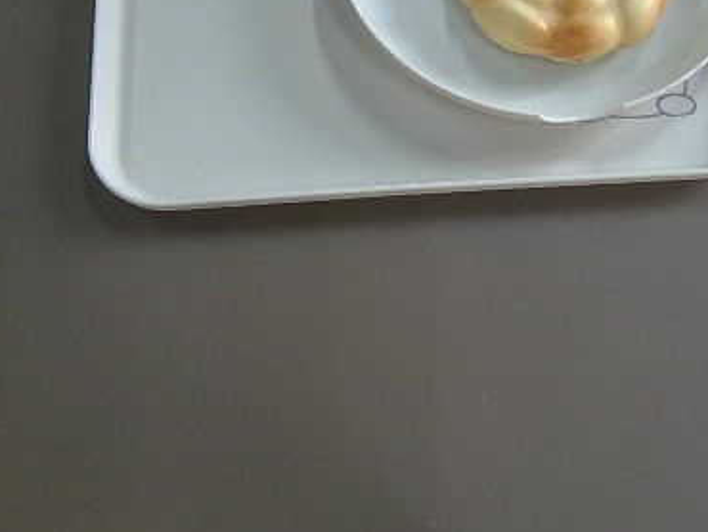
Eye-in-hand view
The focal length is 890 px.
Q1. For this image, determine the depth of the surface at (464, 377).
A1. 37.4 centimeters

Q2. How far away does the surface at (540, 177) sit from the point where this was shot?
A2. 39.3 centimeters

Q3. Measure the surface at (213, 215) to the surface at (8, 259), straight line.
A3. 8.9 centimeters

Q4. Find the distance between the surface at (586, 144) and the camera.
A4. 40.3 centimeters

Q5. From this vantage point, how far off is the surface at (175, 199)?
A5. 40.0 centimeters

